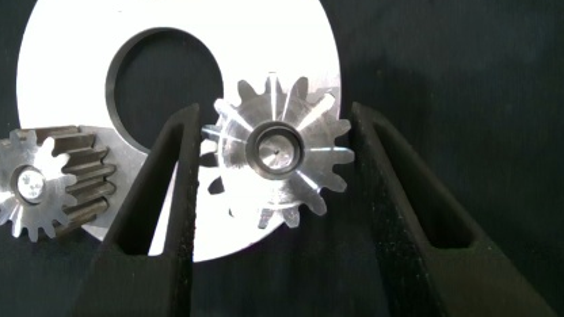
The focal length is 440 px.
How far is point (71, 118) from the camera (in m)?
0.18
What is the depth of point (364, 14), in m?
0.16
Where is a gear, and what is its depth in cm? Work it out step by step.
Location: (49, 186)
Edges: (45, 129), (53, 237)
Size in the image = √((53 − 45)² + (237 − 129)²) = 108 px
Real size ≈ 4.0 cm
Distance from the camera = focal length × real size / size in the image = 440 × 4.0 / 108 = 16.3 cm
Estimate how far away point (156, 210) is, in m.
0.10
